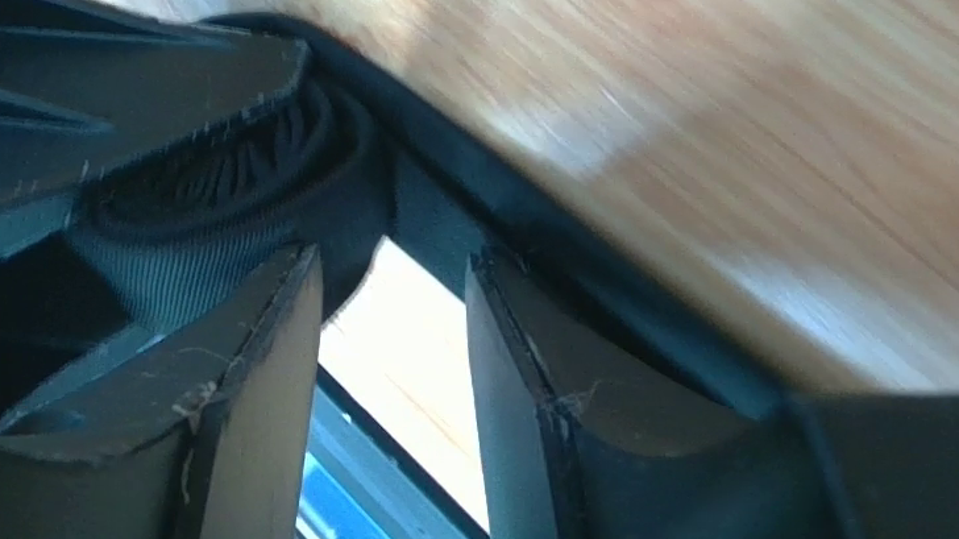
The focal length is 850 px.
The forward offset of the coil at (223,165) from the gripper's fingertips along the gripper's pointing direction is 0.9 cm.
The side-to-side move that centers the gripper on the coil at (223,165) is 2.8 cm left.
